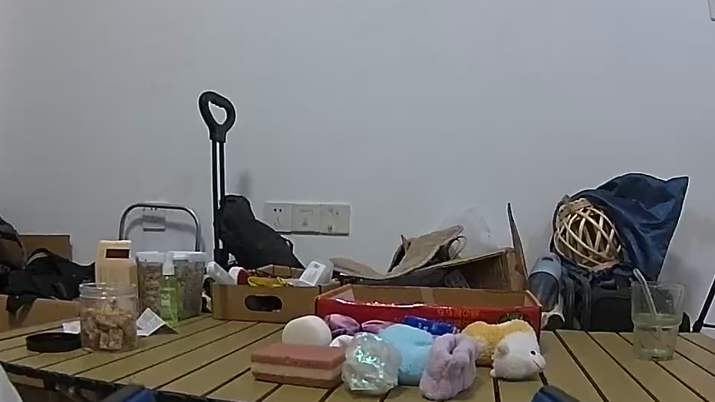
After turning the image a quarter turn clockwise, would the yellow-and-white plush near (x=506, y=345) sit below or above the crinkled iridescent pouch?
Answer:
below
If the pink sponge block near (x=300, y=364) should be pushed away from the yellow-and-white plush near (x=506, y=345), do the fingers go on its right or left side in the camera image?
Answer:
right
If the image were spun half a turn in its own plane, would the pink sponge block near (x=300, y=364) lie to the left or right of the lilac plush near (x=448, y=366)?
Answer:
right
